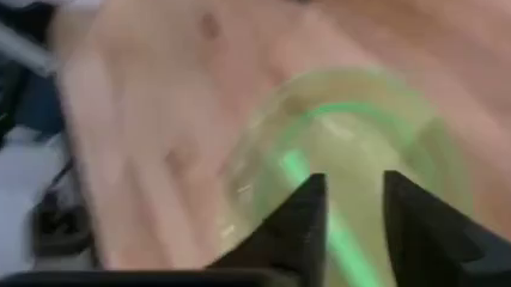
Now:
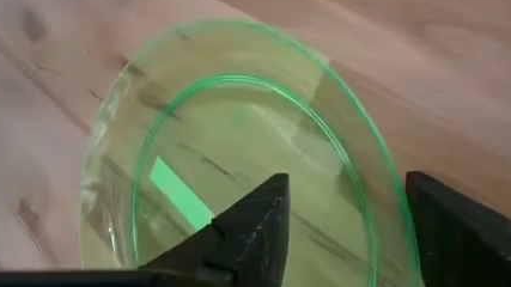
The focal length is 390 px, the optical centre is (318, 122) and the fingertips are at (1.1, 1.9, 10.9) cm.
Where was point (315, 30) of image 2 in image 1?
[432, 92]
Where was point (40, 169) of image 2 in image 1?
[193, 132]
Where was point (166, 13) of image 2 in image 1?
[321, 50]
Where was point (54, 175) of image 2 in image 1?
[204, 140]
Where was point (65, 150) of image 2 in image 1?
[216, 124]
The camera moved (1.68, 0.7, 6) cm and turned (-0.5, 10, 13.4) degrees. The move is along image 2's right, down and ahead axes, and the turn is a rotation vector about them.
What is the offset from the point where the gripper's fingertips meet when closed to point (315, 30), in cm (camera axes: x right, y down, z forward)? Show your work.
Same point in image 1: (432, 92)
Lens distortion: small
Without the rotation = (432, 92) rotated by (0.5, -10, -13.4) degrees = (352, 73)
Parallax in y = 73 − 30 = 43 px
Pixels from centre = 73 − 122 = -49 px
Depth = (focal length × move down − pixels from centre × move ahead) / parallax = (390 × 0.7 − (-49) × 6) / 43 = (273 − (-294)) / 43 = 567 / 43 = 13.2 cm
Right of the camera = (x − centre x) × depth / focal length = (315 − 318) × 13.2 / 390 = -0.1 cm
Down from the camera = (y − centre y) × depth / focal length = (30 − 122) × 13.2 / 390 = -3.1 cm
From the fingertips = (right, down, depth) − fingertips = (-0.1, -3.1, 13.2) − (1.1, 1.9, 10.9) = (-1.2, -5.0, 2.3) cm
Would closing now pinch that exact spot? no
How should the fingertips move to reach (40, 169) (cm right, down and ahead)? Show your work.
Same point in image 1: (193, 132)
Lens distortion: small
Without the rotation = (193, 132) rotated by (0.5, -10, -13.4) degrees = (119, 168)
Parallax in x = 119 − 40 = 79 px
Pixels from centre = 119 − 318 = -199 px
Depth = (focal length × move right − pixels from centre × move ahead) / parallax = (390 × 1.68 − (-199) × 6) / 79 = (655.2 − (-1194)) / 79 = 1849.2 / 79 = 23.4 cm
Right of the camera ≈ -17.0 cm
Down from the camera ≈ 2.8 cm
From the fingertips = (right, down, depth) − fingertips = (-17.0, 2.8, 23.4) − (1.1, 1.9, 10.9) = (-18.1, 0.9, 12.5) cm
Would closing now pinch that exact spot? no
